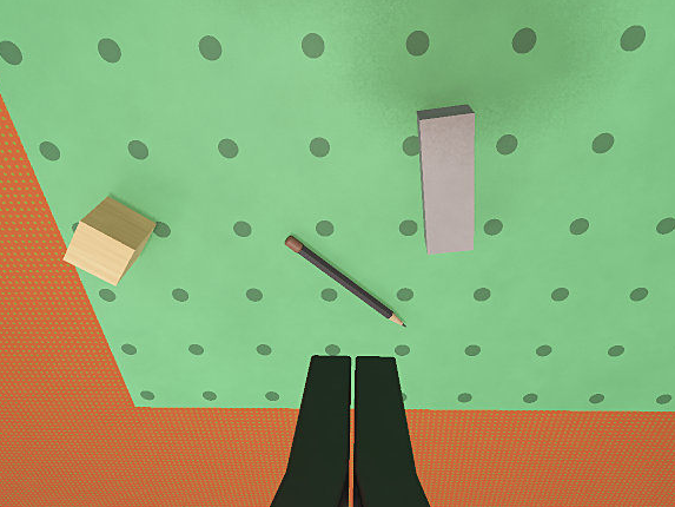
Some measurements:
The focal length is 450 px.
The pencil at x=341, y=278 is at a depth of 332 millimetres.
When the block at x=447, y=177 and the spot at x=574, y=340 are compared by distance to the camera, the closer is the block at x=447, y=177.
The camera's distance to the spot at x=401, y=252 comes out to 326 millimetres.
